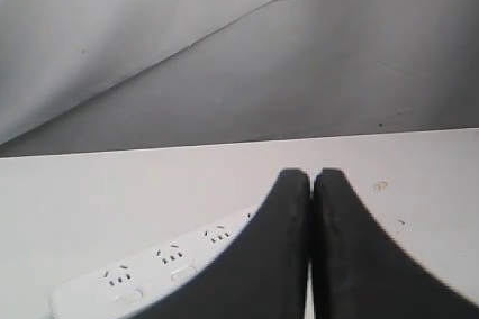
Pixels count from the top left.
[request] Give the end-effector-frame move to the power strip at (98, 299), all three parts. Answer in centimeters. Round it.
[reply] left: 15, down: 22 and forward: 23
